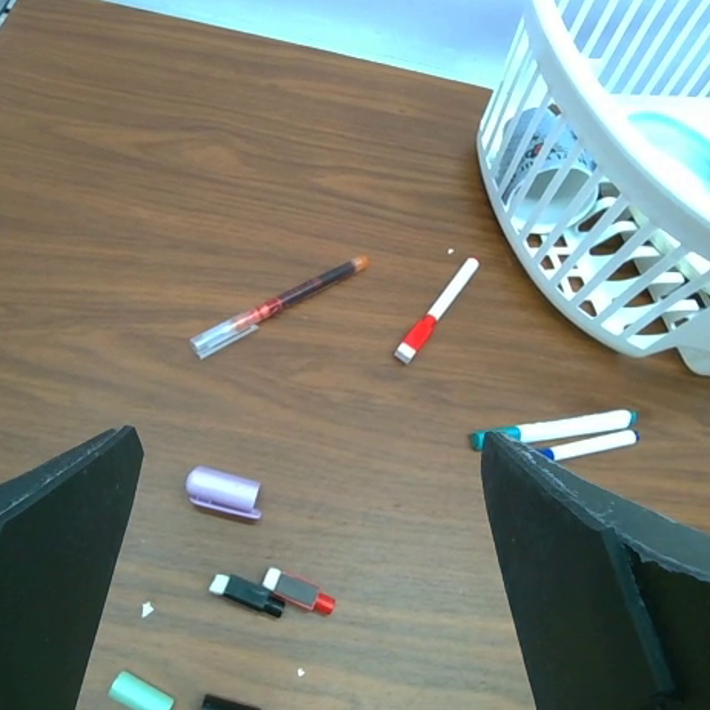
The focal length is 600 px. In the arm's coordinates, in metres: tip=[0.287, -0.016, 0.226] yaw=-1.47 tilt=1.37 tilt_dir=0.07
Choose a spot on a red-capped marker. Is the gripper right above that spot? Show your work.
Red-capped marker: pixel (434, 312)
Going straight down, the gripper lands at: (260, 577)
Error right in the picture ≈ 0.111 m
Error up in the picture ≈ 0.180 m
Picture right, in the arm's axes = (cos(yaw), sin(yaw)) = (cos(-1.47), sin(-1.47)) = (0.101, -0.995)
Picture up, in the arm's axes = (-sin(yaw), cos(yaw)) = (0.995, 0.101)
Move = error right × picture right + error up × picture up = 0.111 × (0.101, -0.995) + 0.180 × (0.995, 0.101) = (0.190, -0.092) m
Goal = tip + move = (0.287, -0.016) + (0.190, -0.092) = (0.477, -0.108) m
Distance to move = √(0.190² + (-0.092)²) = 0.211 m
Lined up (within 0.02 m)? 0.211 ≥ 0.02, so no
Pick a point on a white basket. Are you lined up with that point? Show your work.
White basket: pixel (609, 265)
Going straight down, the gripper lands at: (260, 577)
Error right in the picture ≈ 0.205 m
Error up in the picture ≈ 0.182 m
Picture right, in the arm's axes = (cos(yaw), sin(yaw)) = (cos(-1.47), sin(-1.47)) = (0.101, -0.995)
Picture up, in the arm's axes = (-sin(yaw), cos(yaw)) = (0.995, 0.101)
Move = error right × picture right + error up × picture up = 0.205 × (0.101, -0.995) + 0.182 × (0.995, 0.101) = (0.202, -0.186) m
Goal = tip + move = (0.287, -0.016) + (0.202, -0.186) = (0.489, -0.202) m
Distance to move = √(0.202² + (-0.186)²) = 0.275 m
Lined up (within 0.02 m)? 0.275 ≥ 0.02, so no
